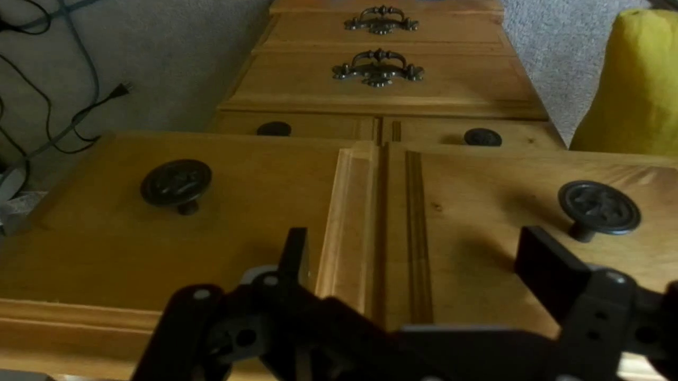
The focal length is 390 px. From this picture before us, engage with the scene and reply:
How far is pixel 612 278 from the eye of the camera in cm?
11.4

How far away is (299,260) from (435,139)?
255mm

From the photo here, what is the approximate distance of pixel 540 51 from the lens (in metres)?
0.728

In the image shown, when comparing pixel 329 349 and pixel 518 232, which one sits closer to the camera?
pixel 329 349

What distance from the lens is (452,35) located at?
525 millimetres

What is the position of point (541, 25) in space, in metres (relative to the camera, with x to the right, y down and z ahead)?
(0.360, -0.303, 0.700)

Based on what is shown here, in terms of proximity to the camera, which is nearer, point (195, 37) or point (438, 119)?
point (438, 119)

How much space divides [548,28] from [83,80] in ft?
3.193

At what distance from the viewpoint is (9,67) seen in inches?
34.83

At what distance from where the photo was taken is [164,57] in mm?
818

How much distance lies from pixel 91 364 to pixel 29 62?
1.005 meters

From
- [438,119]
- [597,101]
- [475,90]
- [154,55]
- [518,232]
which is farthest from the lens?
[154,55]

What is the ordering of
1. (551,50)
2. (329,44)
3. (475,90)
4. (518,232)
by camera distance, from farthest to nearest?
(551,50)
(329,44)
(475,90)
(518,232)

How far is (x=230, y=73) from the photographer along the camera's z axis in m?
0.825

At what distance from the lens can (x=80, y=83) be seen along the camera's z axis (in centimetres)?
88.8

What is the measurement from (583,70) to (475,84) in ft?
1.520

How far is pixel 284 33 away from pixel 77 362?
481 millimetres

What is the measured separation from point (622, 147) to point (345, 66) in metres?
0.275

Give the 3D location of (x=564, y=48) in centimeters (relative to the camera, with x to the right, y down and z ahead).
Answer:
(41.4, -26.9, 72.3)

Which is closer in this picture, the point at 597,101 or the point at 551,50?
the point at 597,101

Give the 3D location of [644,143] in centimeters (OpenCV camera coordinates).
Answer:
(23.1, -3.8, 29.7)

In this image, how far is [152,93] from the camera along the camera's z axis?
882mm

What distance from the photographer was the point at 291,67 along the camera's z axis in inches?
17.94
